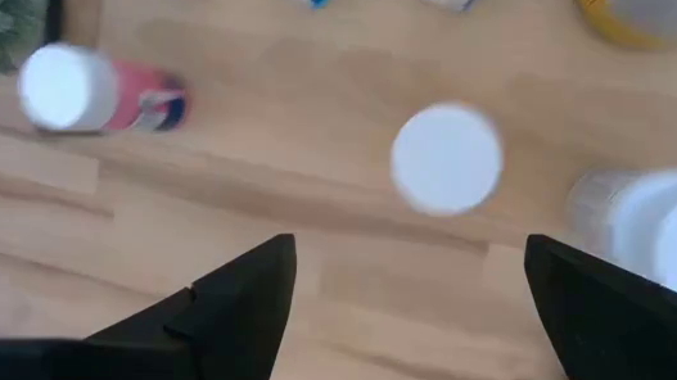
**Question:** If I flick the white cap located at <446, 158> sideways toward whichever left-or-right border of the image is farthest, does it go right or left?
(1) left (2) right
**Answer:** (1)

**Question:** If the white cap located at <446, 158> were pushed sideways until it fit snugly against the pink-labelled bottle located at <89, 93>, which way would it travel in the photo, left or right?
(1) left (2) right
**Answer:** (1)

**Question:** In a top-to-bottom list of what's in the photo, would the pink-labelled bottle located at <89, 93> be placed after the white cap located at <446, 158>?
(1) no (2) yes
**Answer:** (1)

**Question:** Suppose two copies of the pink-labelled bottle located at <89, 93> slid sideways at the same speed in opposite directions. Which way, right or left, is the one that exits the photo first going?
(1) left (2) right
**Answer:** (1)

